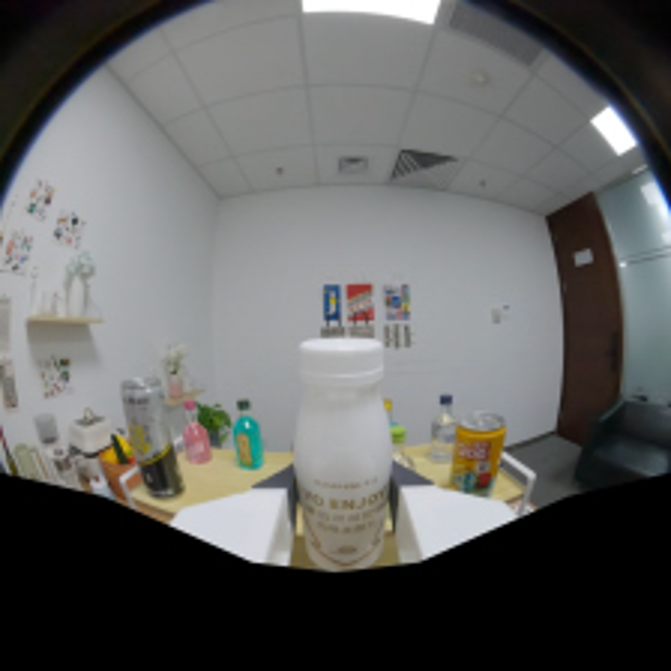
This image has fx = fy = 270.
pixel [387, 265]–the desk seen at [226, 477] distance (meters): 2.0
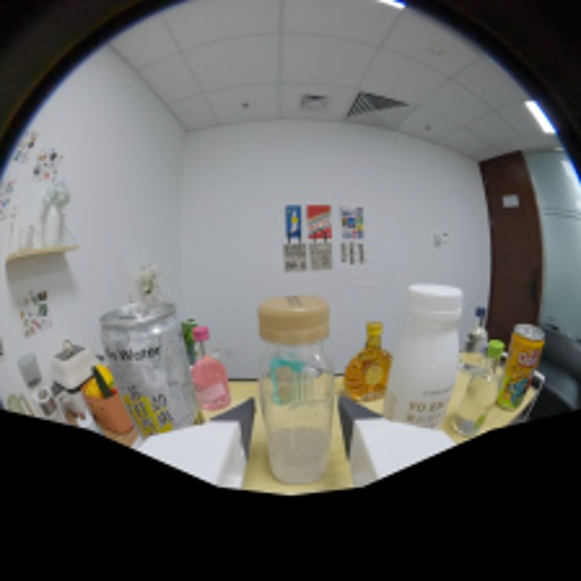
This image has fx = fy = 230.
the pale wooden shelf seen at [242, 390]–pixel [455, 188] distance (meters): 2.8
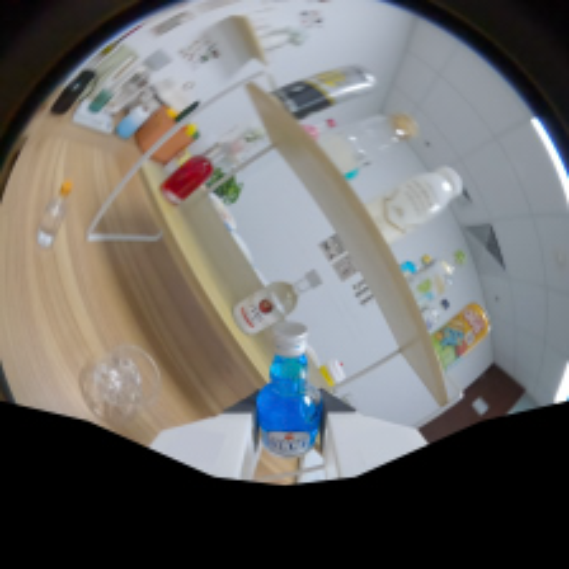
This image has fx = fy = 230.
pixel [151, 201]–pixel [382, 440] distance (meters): 0.3
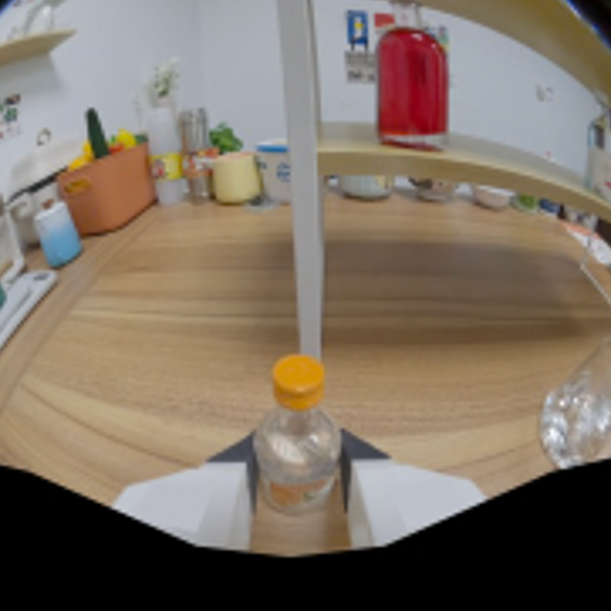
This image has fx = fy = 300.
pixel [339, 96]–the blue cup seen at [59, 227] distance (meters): 1.8
